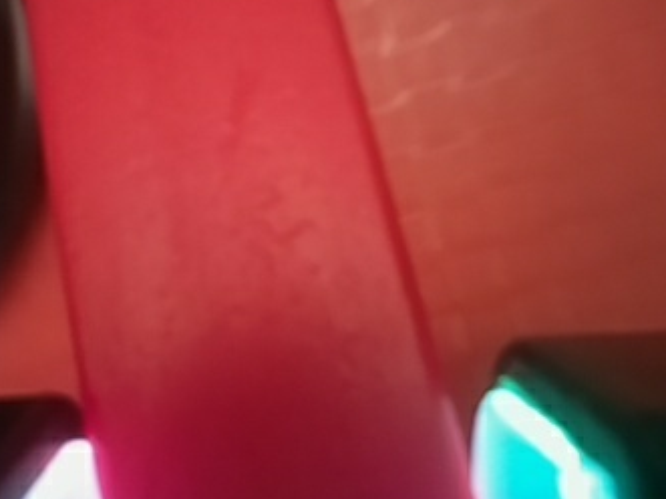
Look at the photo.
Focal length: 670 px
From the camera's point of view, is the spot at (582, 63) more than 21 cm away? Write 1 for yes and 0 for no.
0
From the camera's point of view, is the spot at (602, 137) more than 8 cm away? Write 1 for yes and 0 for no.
1
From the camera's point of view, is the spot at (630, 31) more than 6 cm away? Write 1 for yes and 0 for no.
1
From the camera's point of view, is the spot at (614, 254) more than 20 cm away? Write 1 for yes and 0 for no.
0
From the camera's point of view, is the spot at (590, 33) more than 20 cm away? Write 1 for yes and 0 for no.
0
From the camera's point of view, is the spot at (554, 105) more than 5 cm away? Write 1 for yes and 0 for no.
1
